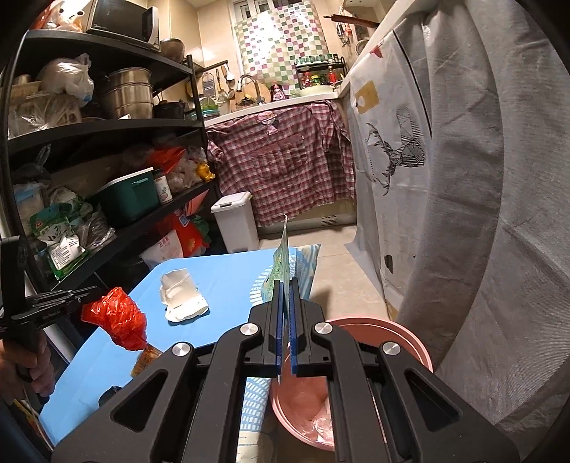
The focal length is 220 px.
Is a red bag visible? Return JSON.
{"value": true}
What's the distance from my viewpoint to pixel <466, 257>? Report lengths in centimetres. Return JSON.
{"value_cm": 22}
